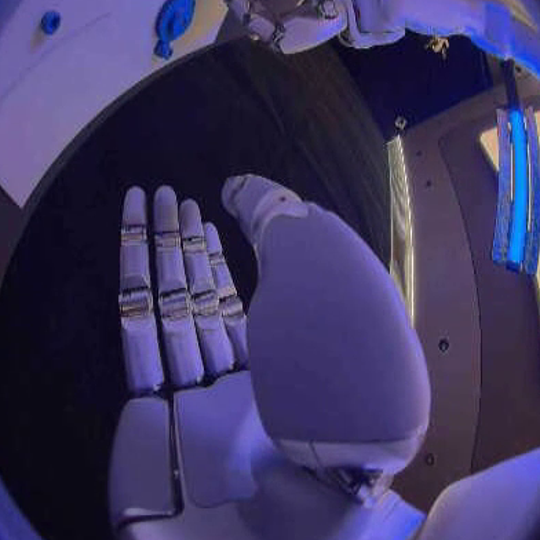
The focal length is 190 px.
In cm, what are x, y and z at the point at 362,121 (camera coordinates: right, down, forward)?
(101.6, -127.1, 160.4)

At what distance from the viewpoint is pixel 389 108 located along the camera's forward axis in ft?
6.027

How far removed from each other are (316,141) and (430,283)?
144.1cm

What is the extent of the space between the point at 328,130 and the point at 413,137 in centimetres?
185.7

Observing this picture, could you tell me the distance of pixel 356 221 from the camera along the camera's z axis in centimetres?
125.9

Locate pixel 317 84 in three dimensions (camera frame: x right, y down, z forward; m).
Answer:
(0.354, -1.081, 1.063)

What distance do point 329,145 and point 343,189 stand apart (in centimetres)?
25.9

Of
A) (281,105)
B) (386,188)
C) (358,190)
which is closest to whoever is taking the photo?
(281,105)

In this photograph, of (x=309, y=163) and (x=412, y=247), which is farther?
(x=412, y=247)

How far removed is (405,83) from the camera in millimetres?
1468

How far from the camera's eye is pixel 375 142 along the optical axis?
1.830m

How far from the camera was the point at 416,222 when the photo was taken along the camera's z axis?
1617mm

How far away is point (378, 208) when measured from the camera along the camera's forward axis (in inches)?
64.08

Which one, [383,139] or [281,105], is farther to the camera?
[383,139]

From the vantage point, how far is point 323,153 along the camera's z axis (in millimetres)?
1025

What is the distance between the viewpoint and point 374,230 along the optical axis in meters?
1.507

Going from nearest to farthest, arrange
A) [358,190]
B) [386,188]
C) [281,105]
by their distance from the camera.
[281,105]
[358,190]
[386,188]

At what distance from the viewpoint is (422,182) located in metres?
1.627

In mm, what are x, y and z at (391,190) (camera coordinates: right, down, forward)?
(1608, -815, 2040)

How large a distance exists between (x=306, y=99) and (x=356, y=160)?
2.136 ft

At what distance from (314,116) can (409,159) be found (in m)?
1.814

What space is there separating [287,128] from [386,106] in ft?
7.128

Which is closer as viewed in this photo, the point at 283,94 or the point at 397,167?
the point at 283,94
